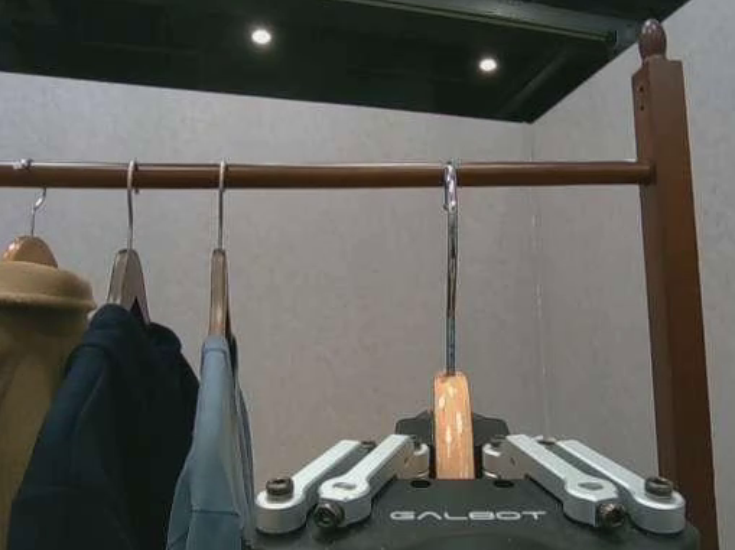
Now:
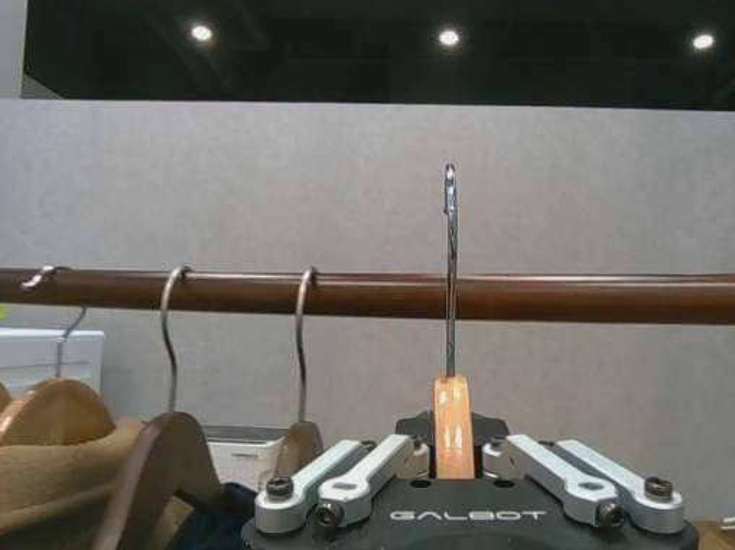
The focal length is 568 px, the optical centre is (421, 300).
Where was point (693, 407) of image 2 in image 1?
[481, 360]
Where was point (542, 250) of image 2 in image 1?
[355, 231]
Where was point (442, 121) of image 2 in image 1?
[262, 113]
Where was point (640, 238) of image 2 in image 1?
[436, 222]
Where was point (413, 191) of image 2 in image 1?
hidden
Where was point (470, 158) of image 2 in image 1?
[291, 150]
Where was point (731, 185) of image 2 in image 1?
hidden
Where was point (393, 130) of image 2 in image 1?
[215, 117]
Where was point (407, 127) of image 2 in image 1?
[229, 116]
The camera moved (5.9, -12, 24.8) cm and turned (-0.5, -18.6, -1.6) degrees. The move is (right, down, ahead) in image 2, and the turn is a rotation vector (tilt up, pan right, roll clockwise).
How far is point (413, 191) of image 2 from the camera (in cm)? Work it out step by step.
Same point in image 1: hidden, so can't triangulate
Depth by eye ≈ 199.7 cm
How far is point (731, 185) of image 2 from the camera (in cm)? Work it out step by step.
Same point in image 1: hidden, so can't triangulate
Depth by eye ≈ 200.2 cm
